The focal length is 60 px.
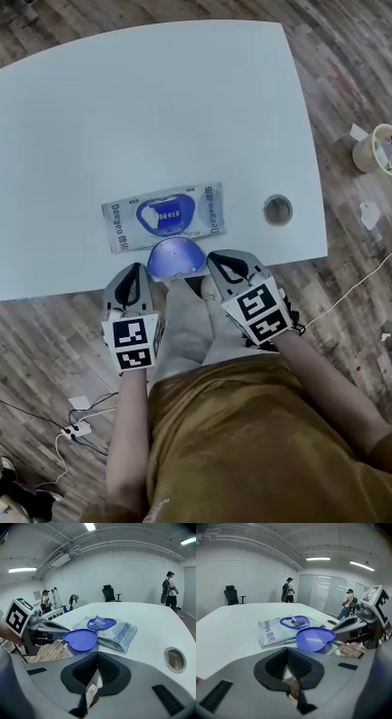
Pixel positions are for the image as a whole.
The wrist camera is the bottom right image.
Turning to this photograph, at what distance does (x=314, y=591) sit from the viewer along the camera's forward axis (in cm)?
359.2

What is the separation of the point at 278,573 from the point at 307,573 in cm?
217.0

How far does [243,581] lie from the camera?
1359 millimetres

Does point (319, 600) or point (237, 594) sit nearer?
point (237, 594)

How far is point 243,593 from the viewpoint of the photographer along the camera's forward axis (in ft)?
5.102

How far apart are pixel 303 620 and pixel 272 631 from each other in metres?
0.110

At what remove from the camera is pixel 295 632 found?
15.0cm

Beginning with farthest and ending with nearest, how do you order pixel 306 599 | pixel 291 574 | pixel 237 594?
pixel 306 599 → pixel 291 574 → pixel 237 594

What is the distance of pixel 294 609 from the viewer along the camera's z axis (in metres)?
0.424

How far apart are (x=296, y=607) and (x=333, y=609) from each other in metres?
3.803

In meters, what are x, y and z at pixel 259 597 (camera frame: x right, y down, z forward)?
(-1.509, -1.068, 2.158)

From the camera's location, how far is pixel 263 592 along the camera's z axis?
2233 millimetres

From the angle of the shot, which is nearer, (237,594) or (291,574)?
(237,594)

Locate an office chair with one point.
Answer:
(233, 595)

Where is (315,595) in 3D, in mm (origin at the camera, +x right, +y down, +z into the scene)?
(1475, -1714, 3615)

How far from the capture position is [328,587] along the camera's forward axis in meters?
3.036

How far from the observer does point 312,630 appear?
6.21 inches

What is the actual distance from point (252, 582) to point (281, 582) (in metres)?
1.668
